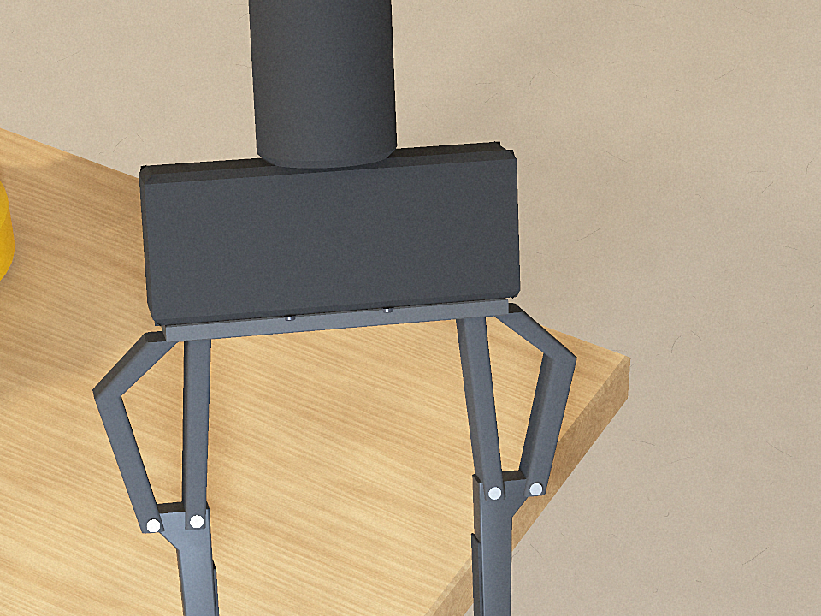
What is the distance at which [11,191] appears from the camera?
1.183m

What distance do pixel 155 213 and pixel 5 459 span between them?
1.000 ft

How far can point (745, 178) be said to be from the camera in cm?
254.4

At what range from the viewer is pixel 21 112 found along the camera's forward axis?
2.656 metres

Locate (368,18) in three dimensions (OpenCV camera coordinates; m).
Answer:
(-0.014, -0.095, 0.750)

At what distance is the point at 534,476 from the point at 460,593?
0.183 m

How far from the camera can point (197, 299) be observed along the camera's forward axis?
0.768 m

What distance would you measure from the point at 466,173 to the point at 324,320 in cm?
7.0

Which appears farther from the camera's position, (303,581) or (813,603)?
(813,603)

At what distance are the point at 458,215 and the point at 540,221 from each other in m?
1.716

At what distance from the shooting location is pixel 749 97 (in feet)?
8.738

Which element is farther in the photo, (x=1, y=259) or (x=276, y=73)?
(x=1, y=259)

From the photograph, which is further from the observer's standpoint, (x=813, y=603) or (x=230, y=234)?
(x=813, y=603)

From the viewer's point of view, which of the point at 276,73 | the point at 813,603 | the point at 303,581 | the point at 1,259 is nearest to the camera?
the point at 276,73

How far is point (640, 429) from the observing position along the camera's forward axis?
223.4 cm

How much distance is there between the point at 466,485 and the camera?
1014mm

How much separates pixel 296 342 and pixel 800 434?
1.224 meters

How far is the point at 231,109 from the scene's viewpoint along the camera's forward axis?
265.6 cm

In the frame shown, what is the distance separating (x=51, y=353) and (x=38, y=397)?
0.031 m

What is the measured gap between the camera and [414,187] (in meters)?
0.774

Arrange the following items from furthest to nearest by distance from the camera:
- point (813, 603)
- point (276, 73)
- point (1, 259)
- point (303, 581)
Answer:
point (813, 603), point (1, 259), point (303, 581), point (276, 73)

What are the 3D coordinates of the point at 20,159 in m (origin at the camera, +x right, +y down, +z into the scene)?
(-0.206, -0.078, 1.204)

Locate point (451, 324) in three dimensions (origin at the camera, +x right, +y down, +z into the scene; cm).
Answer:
(2.0, 0.8, 109.8)
